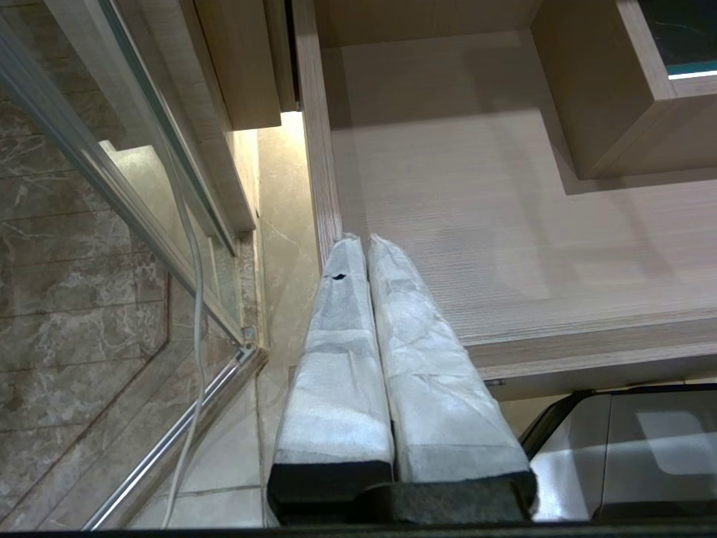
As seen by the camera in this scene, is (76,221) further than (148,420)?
Yes

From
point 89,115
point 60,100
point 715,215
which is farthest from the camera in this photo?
point 715,215

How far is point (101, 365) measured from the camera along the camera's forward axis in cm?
63.8

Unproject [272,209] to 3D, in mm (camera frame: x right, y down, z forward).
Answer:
(-139, -94, 774)

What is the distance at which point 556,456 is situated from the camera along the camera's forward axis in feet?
1.418

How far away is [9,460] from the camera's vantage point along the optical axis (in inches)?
23.10

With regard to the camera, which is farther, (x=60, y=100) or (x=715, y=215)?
(x=715, y=215)

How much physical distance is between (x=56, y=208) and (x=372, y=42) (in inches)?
21.41

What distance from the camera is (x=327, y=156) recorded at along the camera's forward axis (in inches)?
13.91

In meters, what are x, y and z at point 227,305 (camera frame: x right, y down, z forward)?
(-0.161, 0.046, 0.581)

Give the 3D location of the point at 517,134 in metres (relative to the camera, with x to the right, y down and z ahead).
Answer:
(0.164, -0.139, 0.524)

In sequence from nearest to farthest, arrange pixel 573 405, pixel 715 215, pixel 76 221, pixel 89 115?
pixel 89 115
pixel 573 405
pixel 715 215
pixel 76 221

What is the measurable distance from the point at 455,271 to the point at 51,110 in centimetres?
35.3

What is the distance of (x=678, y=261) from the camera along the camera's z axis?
483 millimetres

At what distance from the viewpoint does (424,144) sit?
20.22 inches

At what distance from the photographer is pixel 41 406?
2.011 ft

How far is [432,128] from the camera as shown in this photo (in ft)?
1.708

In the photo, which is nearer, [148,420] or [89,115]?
[89,115]

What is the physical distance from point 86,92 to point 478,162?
0.372m

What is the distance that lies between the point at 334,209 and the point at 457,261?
7.02 inches

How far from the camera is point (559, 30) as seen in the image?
509 mm

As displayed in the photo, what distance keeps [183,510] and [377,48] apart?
0.615 meters

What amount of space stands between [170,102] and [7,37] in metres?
0.229
